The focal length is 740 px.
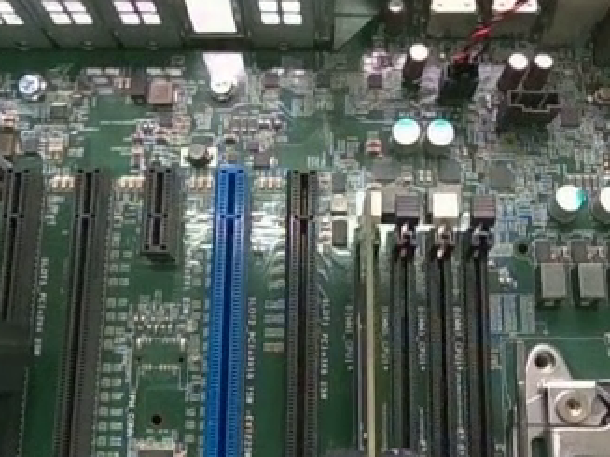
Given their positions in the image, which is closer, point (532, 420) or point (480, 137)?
point (532, 420)

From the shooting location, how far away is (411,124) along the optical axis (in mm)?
216

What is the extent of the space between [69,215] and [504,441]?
14.1 cm

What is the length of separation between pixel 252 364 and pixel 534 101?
11.2 centimetres

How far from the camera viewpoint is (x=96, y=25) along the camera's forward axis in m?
0.221

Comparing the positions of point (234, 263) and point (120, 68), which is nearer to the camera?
point (234, 263)

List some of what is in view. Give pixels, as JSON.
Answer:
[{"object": "thin ram", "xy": [370, 368]}]

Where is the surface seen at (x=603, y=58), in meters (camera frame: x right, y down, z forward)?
(0.091, -0.052, 0.224)

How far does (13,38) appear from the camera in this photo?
9.05 inches

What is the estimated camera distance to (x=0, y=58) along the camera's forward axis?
23.5cm

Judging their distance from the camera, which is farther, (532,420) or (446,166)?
(446,166)

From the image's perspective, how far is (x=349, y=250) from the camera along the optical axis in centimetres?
21.4

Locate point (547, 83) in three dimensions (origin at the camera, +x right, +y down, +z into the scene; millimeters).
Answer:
(74, -44, 225)

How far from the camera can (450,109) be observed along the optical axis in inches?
8.85

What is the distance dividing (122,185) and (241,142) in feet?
0.124

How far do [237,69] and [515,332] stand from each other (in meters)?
0.115

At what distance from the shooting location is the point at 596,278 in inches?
7.98

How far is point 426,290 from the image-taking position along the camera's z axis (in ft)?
0.683
